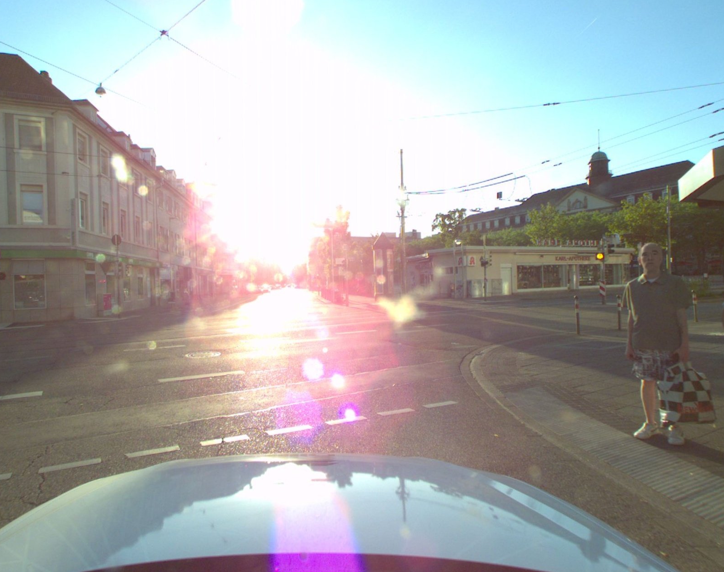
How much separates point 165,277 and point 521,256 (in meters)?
31.2

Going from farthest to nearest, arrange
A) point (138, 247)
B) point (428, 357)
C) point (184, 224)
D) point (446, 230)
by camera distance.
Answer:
point (446, 230)
point (184, 224)
point (138, 247)
point (428, 357)

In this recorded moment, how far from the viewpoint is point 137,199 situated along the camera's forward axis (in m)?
31.4

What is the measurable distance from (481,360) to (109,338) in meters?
10.5

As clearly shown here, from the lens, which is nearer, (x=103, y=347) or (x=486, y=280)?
(x=103, y=347)

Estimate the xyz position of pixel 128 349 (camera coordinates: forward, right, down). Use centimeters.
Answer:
(1000, -571, 153)

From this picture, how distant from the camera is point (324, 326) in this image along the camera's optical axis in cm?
1490

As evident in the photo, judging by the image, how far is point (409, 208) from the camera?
108 feet

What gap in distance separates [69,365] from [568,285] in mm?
42537

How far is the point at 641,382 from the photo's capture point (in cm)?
474

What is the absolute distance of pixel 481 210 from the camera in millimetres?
27192

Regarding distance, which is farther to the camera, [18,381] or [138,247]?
[138,247]

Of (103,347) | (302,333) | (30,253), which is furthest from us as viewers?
(30,253)

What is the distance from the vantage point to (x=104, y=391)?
234 inches

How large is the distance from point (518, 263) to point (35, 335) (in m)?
35.4

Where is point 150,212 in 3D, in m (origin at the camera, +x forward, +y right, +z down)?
(34.24, -17.57, -6.01)

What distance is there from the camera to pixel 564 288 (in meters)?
42.6

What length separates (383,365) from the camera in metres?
8.26

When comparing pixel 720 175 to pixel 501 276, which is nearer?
pixel 720 175

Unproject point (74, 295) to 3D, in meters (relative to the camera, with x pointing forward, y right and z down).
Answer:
(21.33, -15.26, 0.50)

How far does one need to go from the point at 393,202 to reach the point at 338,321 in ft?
55.8

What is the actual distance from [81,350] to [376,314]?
12891 millimetres

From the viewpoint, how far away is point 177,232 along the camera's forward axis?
139ft
